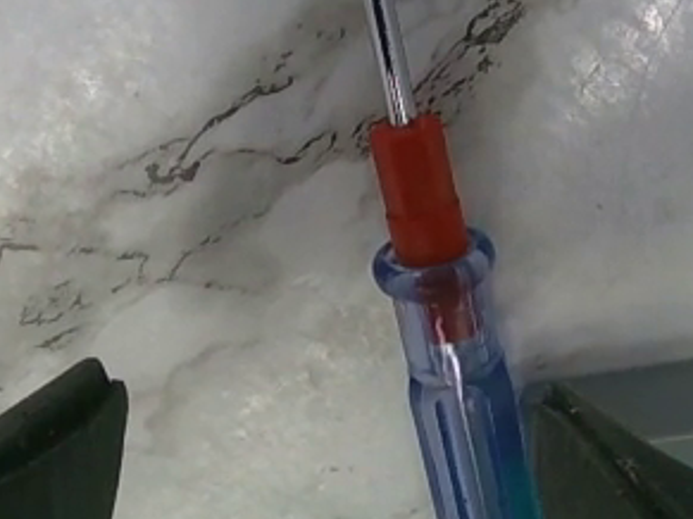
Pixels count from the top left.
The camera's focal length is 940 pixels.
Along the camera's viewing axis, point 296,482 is 19.1 centimeters out.
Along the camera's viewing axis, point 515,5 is 15.1 centimeters out.
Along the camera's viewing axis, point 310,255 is 17.0 centimeters out.
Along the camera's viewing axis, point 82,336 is 17.8 centimeters out.
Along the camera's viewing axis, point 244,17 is 15.3 centimeters out.
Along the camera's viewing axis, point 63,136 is 16.2 centimeters out.
